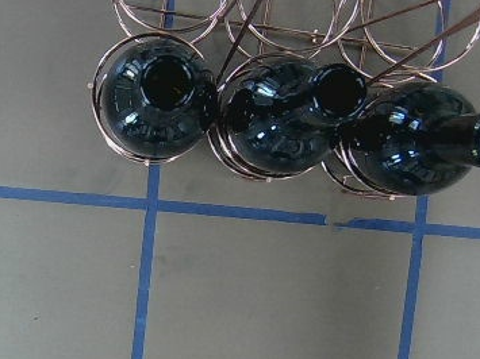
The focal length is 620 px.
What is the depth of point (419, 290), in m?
0.558
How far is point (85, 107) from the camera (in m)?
0.540
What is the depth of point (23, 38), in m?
0.534
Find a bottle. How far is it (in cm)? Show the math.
Position in the image: (417, 138)
Edge pixels: (417, 83), (451, 184)
Span in the image = √((451 - 417)² + (184 - 83)²) = 107 px
True span ≈ 6.6 cm
Distance = focal length · true span / span in the image = 620 · 6.6 / 107 = 38.2 cm
